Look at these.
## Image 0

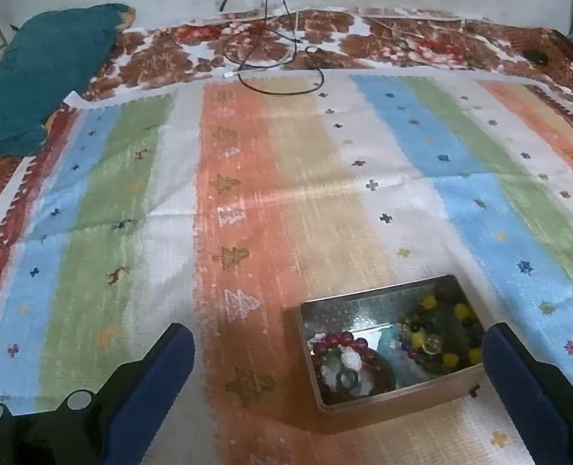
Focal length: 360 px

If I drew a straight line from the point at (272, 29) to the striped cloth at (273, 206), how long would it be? 69.4 cm
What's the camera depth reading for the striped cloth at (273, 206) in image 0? 44.3 cm
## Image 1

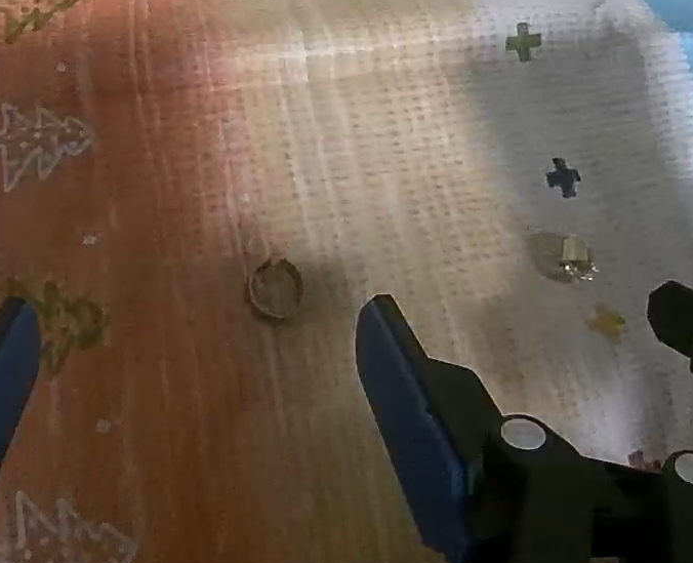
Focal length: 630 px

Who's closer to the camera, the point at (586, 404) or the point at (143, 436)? The point at (143, 436)
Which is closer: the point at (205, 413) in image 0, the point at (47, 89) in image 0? The point at (205, 413) in image 0
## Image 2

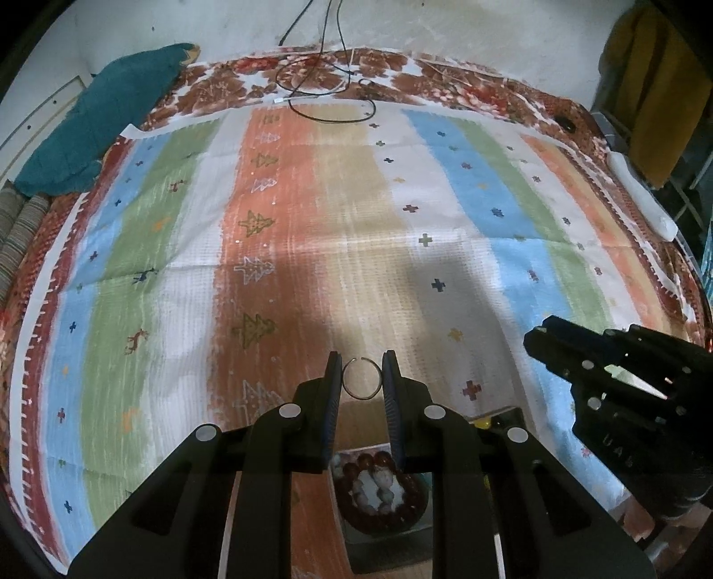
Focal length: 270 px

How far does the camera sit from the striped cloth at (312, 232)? 29.7 cm
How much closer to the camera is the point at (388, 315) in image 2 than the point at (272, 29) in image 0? 62.8 cm
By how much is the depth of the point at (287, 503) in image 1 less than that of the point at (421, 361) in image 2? 6.1 cm
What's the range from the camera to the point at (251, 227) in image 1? 19.9 cm
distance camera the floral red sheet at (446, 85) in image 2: 60.0 cm
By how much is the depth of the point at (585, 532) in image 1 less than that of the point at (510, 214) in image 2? 28.7 cm
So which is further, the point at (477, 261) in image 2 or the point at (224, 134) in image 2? The point at (224, 134) in image 2
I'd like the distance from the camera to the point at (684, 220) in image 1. 23.2 cm
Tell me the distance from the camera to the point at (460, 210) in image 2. 34.4 cm
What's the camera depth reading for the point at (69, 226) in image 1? 18.6 cm
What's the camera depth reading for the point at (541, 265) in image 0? 35.4 cm
